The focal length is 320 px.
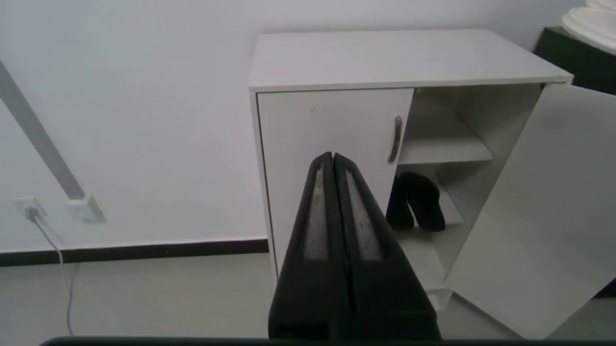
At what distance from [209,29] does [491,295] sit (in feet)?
3.084

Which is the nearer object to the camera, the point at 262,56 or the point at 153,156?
the point at 262,56

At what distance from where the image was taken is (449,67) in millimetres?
525

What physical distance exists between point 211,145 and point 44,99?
15.35 inches

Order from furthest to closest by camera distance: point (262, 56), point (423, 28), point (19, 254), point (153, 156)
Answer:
point (19, 254), point (153, 156), point (423, 28), point (262, 56)

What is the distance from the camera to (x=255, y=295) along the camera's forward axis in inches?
41.17

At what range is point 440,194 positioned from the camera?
90.5 cm

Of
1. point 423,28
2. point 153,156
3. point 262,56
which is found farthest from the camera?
point 153,156

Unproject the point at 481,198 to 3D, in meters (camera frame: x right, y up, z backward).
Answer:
(0.407, -0.052, -0.736)

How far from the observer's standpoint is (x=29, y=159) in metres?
0.843

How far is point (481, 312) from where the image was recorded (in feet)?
3.344

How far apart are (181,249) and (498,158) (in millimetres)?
1003

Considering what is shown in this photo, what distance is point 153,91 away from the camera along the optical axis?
0.751 meters

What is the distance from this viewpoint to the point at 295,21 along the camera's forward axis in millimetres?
678

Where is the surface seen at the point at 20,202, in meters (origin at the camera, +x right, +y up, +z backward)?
(-0.849, -0.078, -0.937)

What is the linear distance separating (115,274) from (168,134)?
0.605 metres

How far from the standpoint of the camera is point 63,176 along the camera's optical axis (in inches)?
34.44

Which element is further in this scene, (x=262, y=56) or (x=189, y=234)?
(x=189, y=234)

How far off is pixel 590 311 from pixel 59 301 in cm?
177.1

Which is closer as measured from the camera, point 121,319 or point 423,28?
point 423,28

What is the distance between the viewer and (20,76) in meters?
0.708

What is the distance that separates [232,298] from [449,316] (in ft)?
2.301

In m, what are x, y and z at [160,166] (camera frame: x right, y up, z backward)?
(-0.413, 0.027, -0.891)
